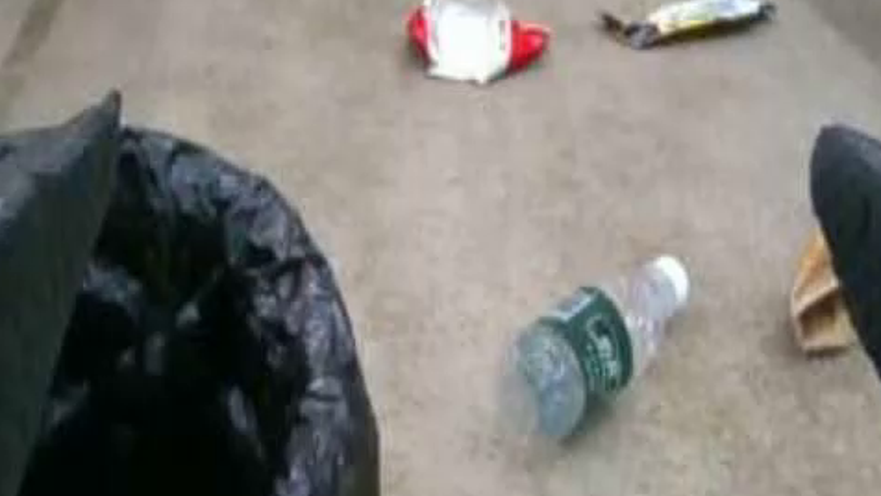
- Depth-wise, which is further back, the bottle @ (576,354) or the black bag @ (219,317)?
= bottle
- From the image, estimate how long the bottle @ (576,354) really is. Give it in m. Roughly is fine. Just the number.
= 0.16
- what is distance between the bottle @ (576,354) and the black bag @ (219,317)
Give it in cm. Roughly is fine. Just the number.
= 31
